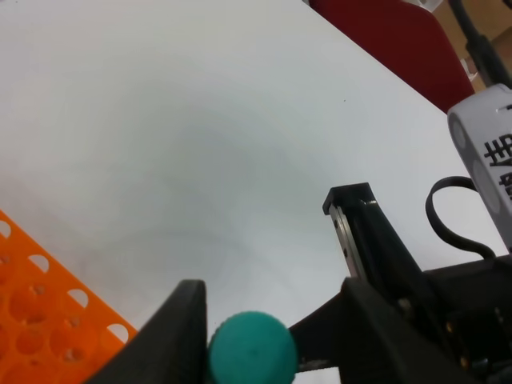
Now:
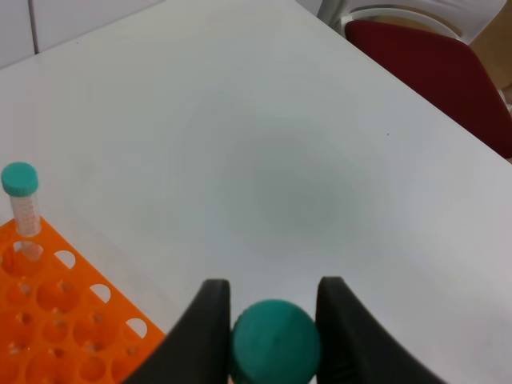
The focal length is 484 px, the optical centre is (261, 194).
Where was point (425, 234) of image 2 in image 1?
[379, 200]
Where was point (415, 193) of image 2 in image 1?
[371, 159]
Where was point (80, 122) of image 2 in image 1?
[19, 86]
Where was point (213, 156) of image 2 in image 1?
[163, 122]
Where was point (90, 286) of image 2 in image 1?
[27, 257]
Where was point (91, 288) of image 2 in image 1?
[29, 258]
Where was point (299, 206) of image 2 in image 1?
[254, 173]
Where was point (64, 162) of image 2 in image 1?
[1, 128]
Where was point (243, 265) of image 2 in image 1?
[195, 233]
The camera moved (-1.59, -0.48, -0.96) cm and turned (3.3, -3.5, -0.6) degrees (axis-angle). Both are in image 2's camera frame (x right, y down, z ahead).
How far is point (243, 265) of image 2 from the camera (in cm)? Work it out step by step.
In image 1: (195, 233)
Lens distortion: small
Corrected for the turn = (195, 233) rotated by (-3.3, 3.5, 0.6) degrees = (224, 260)
Disparity in x = 224 - 243 = -19 px
Pixels from centre = 224 - 261 = -37 px
Depth = (focal length * move right - pixels from centre * move ahead) / disparity = (484 * (-1.59) - (-37) * (-0.96)) / (-19) = (-769.56 - 35.52) / (-19) = -805.08 / (-19) = 42.4 cm
